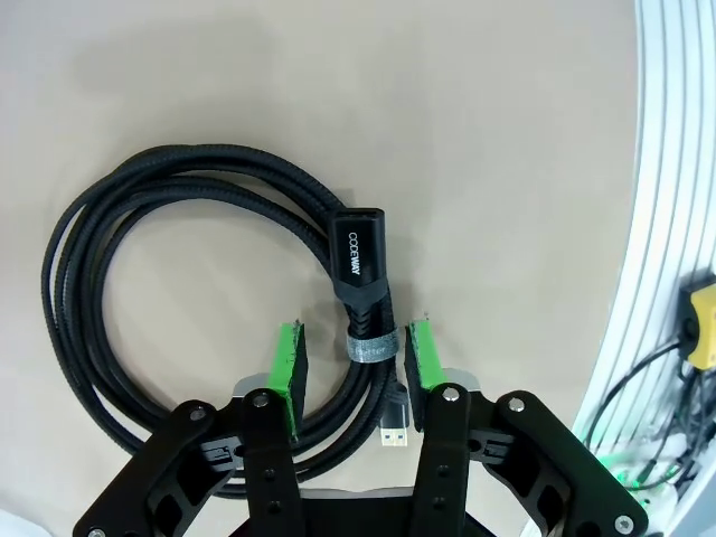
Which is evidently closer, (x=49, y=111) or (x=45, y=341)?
(x=49, y=111)

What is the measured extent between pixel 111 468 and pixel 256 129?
0.211 metres

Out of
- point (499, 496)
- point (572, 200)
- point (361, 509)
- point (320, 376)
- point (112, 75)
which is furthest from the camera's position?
point (499, 496)

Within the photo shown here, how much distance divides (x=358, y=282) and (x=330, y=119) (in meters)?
0.059

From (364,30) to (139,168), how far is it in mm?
95

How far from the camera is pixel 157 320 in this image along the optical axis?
0.162 metres

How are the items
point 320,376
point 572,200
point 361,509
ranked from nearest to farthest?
point 361,509
point 572,200
point 320,376

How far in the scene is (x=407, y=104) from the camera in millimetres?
138

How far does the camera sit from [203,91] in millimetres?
132

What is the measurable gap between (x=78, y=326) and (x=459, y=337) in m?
0.171

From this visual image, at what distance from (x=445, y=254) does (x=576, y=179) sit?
6.6 centimetres

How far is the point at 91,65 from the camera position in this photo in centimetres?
12.2

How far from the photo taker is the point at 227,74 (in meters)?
0.130

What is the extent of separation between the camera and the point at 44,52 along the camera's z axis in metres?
0.116

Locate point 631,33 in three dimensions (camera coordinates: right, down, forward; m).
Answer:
(0.122, -0.107, 0.127)

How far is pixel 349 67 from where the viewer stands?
132 millimetres

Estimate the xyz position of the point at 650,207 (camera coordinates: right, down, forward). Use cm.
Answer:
(27.7, -6.3, 30.9)

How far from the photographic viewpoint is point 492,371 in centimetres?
18.1

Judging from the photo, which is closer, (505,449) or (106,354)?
(505,449)

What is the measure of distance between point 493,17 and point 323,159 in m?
0.087

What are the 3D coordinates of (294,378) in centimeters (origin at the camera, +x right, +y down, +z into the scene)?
(-2.0, 3.4, 13.0)

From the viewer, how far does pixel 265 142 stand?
14.0cm
